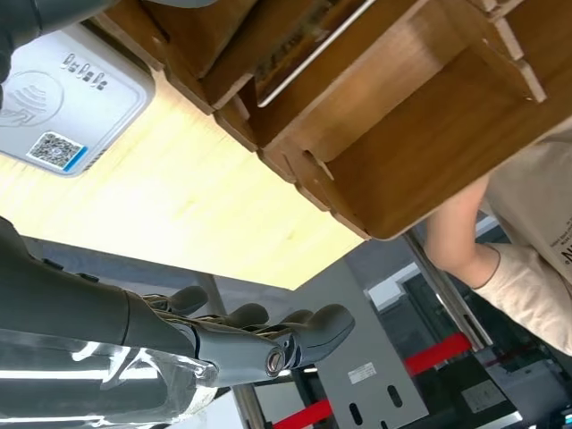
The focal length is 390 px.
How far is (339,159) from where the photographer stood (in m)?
0.245

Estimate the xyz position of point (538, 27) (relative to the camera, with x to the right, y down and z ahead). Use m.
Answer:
(0.110, -0.082, 0.180)

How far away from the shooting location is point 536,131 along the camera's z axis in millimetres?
172

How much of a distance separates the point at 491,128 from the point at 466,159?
0.056 ft

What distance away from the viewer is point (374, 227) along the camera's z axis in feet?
0.713

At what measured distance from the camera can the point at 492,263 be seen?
0.657m

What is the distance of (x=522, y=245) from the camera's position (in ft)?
2.438

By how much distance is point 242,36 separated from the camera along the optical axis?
0.504 ft

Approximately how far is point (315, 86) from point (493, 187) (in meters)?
0.724

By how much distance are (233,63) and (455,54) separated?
4.76 inches

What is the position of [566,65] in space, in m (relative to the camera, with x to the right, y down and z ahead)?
(0.114, -0.061, 0.169)

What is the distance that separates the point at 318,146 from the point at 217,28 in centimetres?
10.1

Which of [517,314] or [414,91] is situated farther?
[517,314]

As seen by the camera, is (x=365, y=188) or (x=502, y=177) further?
(x=502, y=177)

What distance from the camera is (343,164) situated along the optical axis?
24.1cm

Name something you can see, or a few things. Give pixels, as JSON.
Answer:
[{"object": "box", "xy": [371, 117]}, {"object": "white card reader", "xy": [64, 100]}]

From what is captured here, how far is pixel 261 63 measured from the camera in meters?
0.144

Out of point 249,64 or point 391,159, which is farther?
point 391,159
